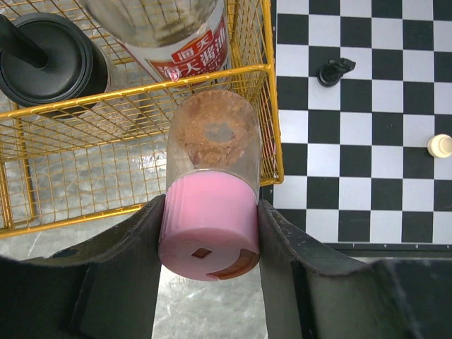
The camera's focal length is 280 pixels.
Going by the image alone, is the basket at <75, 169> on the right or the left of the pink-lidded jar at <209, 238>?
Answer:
left
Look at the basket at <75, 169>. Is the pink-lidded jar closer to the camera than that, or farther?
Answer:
closer
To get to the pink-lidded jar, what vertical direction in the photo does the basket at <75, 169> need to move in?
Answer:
down
